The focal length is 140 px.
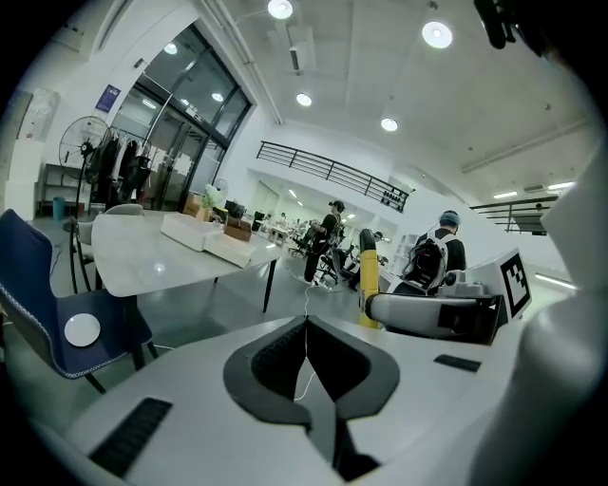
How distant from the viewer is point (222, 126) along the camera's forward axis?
335.7 cm

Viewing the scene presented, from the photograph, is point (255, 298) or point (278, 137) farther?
point (278, 137)

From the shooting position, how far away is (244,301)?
58.59 inches

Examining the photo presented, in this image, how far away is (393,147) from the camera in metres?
4.06

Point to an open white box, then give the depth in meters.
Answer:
(203, 236), 0.539 meters

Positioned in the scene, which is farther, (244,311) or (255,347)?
(244,311)

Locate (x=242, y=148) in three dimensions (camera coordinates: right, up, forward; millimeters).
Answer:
(-2096, 3292, 4178)

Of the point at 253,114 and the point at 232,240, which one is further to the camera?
the point at 253,114

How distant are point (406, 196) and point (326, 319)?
20.134 feet

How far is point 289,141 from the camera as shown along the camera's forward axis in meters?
4.81

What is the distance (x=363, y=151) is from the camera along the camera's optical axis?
4.51 m

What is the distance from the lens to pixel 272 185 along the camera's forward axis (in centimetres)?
568.4

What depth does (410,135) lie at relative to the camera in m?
3.34

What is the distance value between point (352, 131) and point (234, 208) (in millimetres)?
4959

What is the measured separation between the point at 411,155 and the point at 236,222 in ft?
19.93

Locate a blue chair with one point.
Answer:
(47,312)

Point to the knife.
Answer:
(368, 282)

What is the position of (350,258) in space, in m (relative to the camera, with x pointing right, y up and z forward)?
(1.193, -0.380, 3.581)

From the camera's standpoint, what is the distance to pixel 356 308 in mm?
2309

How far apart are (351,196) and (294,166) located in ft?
7.67
